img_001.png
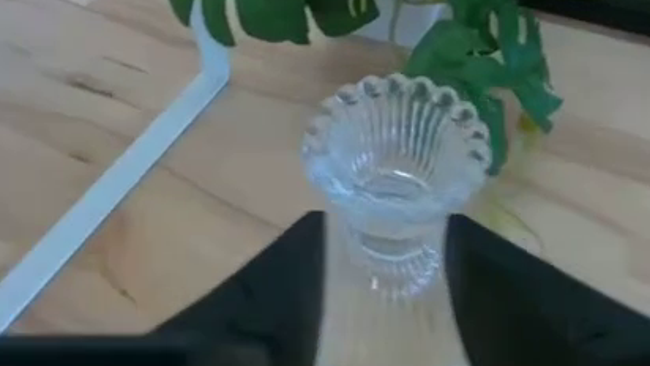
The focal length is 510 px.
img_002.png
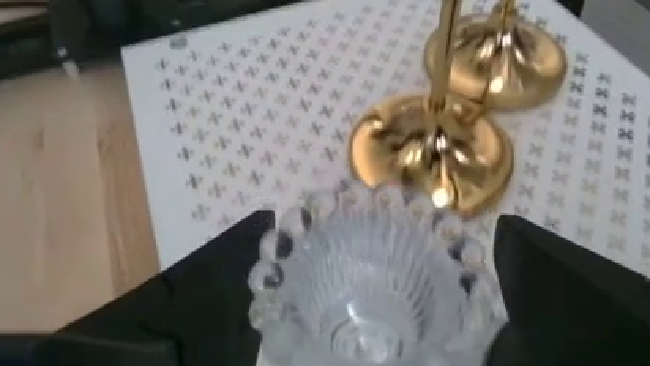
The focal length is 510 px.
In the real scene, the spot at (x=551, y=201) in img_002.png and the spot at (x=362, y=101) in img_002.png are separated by 0.09 m, point to point.
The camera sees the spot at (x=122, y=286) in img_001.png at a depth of 0.19 m.
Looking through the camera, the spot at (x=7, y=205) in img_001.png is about 0.22 m away.
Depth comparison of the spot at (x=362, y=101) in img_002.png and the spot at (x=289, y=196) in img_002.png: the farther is the spot at (x=362, y=101) in img_002.png.
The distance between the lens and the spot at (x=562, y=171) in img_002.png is 0.20 m.
